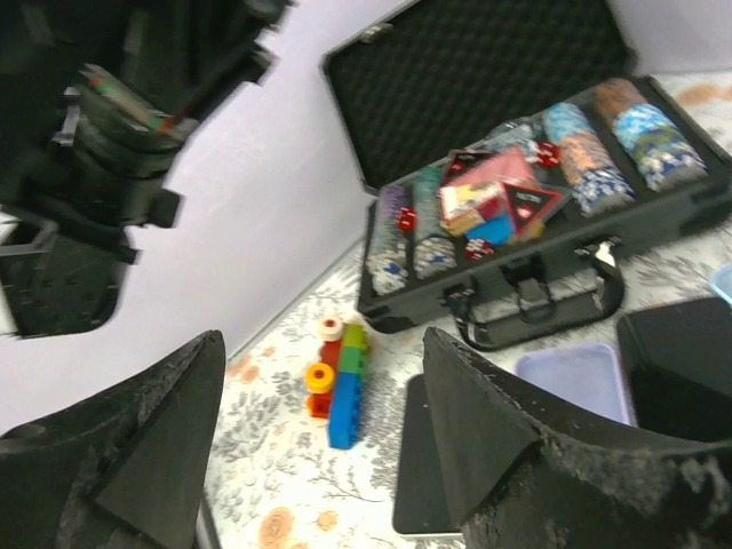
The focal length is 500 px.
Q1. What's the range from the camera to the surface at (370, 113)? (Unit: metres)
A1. 0.667 m.

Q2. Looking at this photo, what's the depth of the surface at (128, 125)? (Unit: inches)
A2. 7.9 in.

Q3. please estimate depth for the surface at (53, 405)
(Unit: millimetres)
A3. 660 mm.

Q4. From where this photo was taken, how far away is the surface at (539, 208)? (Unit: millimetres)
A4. 455 mm.

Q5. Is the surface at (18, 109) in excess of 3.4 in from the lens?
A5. Yep.

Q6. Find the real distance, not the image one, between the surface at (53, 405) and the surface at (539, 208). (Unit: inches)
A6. 26.6 in.

